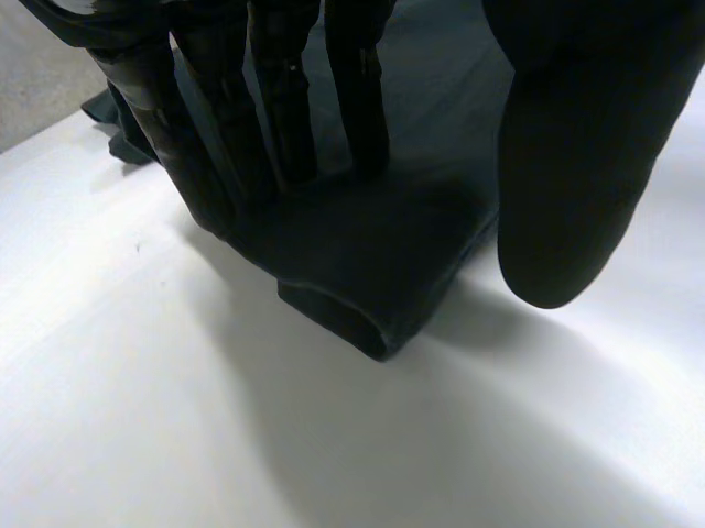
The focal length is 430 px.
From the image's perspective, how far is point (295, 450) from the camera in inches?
7.55

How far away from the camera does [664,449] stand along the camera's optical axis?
0.534 ft

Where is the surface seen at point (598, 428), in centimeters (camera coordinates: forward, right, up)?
(17.2, 9.8, -6.5)

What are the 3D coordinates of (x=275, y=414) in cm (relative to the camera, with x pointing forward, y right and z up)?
(20.5, -3.7, -7.0)

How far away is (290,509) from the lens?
17.6 cm

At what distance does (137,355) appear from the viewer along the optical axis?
0.24 metres

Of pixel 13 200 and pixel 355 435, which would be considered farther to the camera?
pixel 13 200

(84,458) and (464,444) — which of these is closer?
(464,444)

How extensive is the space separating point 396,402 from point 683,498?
10.9 centimetres

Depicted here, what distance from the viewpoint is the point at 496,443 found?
175mm

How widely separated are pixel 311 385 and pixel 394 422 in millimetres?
45

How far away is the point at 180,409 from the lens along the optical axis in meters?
0.22

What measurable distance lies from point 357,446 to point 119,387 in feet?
0.44

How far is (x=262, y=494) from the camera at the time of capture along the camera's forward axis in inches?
7.19

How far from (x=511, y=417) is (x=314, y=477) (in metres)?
0.09

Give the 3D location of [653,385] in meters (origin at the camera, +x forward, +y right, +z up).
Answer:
(0.178, 0.125, -0.049)

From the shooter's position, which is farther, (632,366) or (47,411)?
(47,411)

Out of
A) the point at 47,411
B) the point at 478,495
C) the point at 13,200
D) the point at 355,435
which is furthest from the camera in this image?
the point at 13,200

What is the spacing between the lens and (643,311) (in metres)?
0.20

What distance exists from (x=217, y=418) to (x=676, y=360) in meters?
0.21

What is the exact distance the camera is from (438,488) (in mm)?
169

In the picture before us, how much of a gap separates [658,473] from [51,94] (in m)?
0.77

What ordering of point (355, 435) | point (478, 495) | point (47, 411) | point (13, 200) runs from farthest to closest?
point (13, 200) > point (47, 411) > point (355, 435) > point (478, 495)
